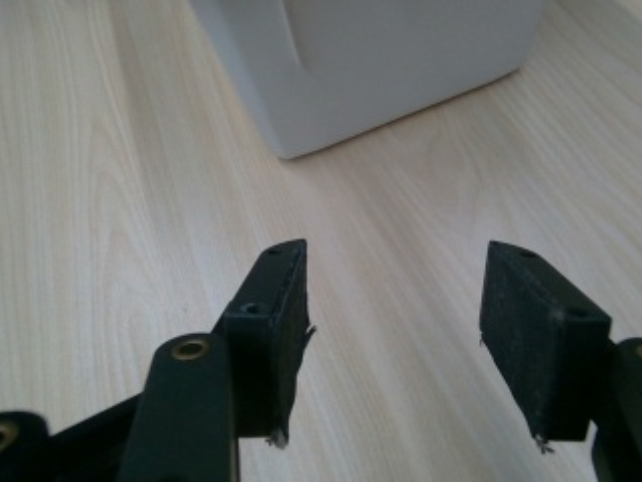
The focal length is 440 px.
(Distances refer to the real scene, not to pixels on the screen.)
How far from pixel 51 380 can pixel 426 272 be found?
181mm

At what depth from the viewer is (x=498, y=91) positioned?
23.9 cm

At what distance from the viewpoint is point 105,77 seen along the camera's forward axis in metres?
0.295

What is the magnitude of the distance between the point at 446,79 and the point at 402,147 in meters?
0.043

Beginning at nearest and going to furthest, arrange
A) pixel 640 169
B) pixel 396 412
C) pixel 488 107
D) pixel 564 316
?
pixel 564 316
pixel 396 412
pixel 640 169
pixel 488 107

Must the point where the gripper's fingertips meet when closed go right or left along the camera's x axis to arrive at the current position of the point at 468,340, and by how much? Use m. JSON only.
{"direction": "right", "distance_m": 0.047}

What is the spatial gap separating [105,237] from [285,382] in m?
0.196

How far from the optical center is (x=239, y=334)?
0.238 ft

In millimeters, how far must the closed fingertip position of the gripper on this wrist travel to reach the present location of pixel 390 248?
100

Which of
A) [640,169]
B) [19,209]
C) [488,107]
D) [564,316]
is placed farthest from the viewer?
[19,209]

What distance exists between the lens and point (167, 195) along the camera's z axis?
24.5 cm

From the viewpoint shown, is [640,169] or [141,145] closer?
[640,169]

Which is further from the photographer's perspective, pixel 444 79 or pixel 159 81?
pixel 159 81

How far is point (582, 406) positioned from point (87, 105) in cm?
31.1

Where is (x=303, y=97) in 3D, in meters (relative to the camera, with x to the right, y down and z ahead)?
(-0.007, -0.066, 0.202)

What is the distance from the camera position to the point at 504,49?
221 mm

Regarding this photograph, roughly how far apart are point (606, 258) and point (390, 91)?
0.131m

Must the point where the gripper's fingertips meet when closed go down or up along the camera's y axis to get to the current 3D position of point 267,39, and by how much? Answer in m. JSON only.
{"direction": "up", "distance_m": 0.084}

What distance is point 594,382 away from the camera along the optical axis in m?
0.068

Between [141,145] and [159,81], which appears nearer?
[141,145]

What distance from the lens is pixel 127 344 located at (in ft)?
0.692

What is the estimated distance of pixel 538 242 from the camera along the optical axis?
19.8 cm

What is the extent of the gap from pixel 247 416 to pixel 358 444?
114 mm

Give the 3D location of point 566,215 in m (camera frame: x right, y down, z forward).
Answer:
(0.119, -0.012, 0.201)

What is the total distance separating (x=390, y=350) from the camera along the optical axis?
0.189 meters

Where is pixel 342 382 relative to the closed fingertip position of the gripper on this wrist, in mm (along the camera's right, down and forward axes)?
(-8, 54, 74)

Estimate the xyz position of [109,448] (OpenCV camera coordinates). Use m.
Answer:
(-0.031, 0.031, 0.066)
